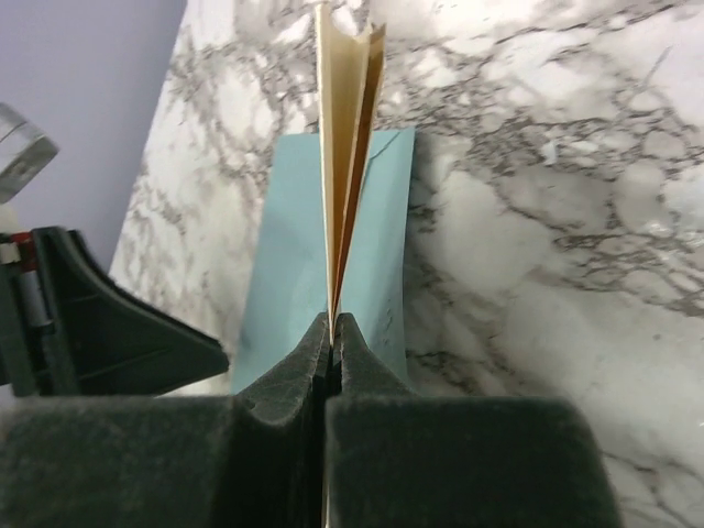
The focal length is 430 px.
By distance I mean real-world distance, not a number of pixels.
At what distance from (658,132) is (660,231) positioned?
1.25 inches

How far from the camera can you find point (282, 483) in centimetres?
5.5

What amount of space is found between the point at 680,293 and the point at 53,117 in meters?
0.591

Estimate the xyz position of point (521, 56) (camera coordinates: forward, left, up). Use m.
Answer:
(0.171, -0.067, 0.084)

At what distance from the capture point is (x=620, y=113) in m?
0.143

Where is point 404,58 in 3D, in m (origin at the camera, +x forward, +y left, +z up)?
(0.217, -0.025, 0.106)

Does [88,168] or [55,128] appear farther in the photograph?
[88,168]

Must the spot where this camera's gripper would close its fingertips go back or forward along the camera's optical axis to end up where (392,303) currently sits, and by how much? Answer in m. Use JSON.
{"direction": "forward", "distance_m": 0.053}

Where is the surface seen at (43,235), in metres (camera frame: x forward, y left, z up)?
(0.205, 0.150, 0.015)

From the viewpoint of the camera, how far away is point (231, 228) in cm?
33.0

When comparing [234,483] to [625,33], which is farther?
[625,33]

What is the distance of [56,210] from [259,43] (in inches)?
14.62

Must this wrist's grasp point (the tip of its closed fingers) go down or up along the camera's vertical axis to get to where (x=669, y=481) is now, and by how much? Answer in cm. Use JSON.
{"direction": "down", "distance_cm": 4.2}

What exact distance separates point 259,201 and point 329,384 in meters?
0.236

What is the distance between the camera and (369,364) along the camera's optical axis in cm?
9.7

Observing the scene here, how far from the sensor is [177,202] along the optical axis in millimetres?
415

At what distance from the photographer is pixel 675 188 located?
0.129 metres

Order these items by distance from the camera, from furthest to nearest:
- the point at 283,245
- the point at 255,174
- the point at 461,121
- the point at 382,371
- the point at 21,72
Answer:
the point at 21,72 > the point at 255,174 > the point at 283,245 > the point at 461,121 > the point at 382,371

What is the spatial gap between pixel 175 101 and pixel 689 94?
0.453 m

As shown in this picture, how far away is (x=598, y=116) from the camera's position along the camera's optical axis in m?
0.147

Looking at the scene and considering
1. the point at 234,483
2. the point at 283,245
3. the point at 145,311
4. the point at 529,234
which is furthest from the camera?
the point at 283,245

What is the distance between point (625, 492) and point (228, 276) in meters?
0.271

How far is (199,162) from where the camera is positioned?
0.387 metres

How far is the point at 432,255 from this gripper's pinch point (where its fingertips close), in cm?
6.3

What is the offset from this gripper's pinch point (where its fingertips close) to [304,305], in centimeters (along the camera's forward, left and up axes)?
(10.4, 2.4, -0.3)

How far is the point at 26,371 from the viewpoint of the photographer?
0.673ft

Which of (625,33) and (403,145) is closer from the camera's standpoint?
(625,33)
